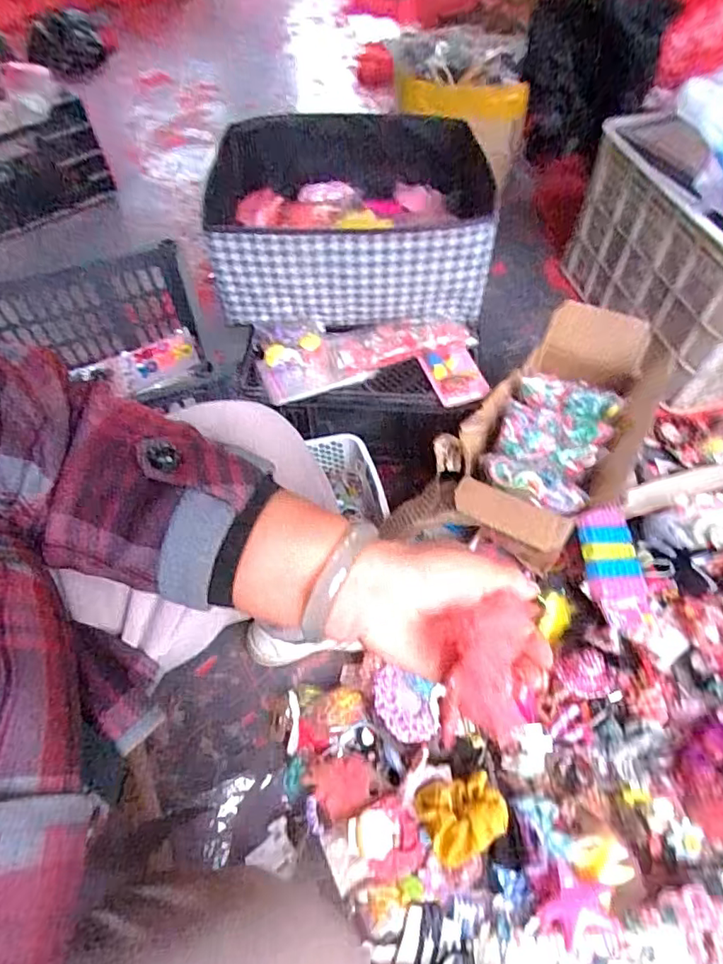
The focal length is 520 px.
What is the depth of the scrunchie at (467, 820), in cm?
57.5
